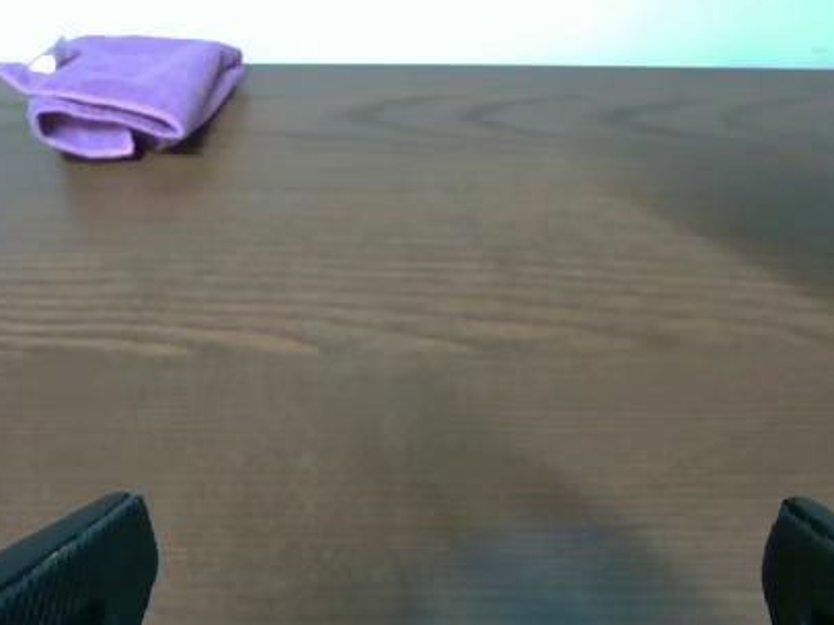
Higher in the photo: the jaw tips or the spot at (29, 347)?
the spot at (29, 347)
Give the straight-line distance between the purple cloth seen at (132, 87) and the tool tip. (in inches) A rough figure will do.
approx. 17 in
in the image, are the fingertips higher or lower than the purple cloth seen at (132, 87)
lower
